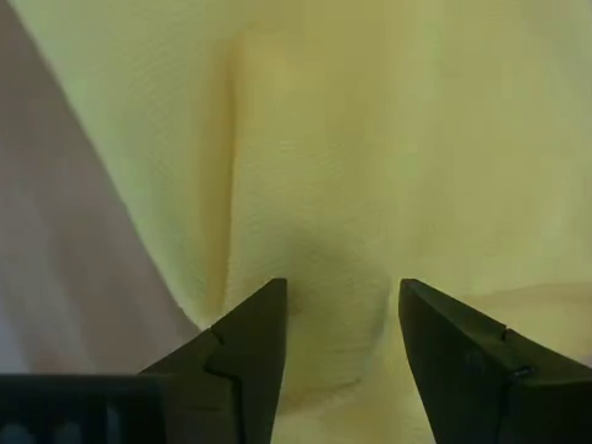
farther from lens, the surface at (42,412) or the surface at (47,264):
surface at (47,264)
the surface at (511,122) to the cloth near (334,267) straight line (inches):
3.3
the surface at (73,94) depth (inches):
4.9
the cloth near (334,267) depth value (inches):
4.9
